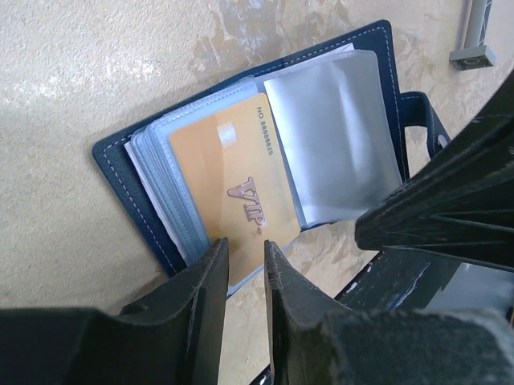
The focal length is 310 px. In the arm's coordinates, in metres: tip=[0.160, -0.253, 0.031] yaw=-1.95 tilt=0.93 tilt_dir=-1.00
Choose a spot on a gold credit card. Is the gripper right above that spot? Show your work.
Gold credit card: at (227, 152)
Spot straight below the gripper: (233, 242)
Error right in the image ≈ -0.005 m
Error up in the image ≈ 0.044 m
Image right, in the arm's axes = (cos(yaw), sin(yaw)) = (cos(-1.95), sin(-1.95)) = (-0.370, -0.929)
Image up, in the arm's axes = (-sin(yaw), cos(yaw)) = (0.929, -0.370)
Move = error right · image right + error up · image up = -0.005 · (-0.370, -0.929) + 0.044 · (0.929, -0.370) = (0.043, -0.012) m
Goal = tip + move = (0.160, -0.253) + (0.043, -0.012) = (0.203, -0.265) m
Length of the move = √(0.043² + (-0.012)²) = 0.045 m
Lined up (within 0.02 m)? 0.045 ≥ 0.02, so no
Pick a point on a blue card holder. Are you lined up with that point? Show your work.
Blue card holder: at (409, 108)
Spot straight below the gripper: (233, 242)
Error right in the image ≈ 0.098 m
Error up in the image ≈ 0.070 m
Image right, in the arm's axes = (cos(yaw), sin(yaw)) = (cos(-1.95), sin(-1.95)) = (-0.370, -0.929)
Image up, in the arm's axes = (-sin(yaw), cos(yaw)) = (0.929, -0.370)
Move = error right · image right + error up · image up = 0.098 · (-0.370, -0.929) + 0.070 · (0.929, -0.370) = (0.029, -0.117) m
Goal = tip + move = (0.160, -0.253) + (0.029, -0.117) = (0.189, -0.370) m
Length of the move = √(0.029² + (-0.117)²) = 0.121 m
Lined up (within 0.02 m)? 0.121 ≥ 0.02, so no
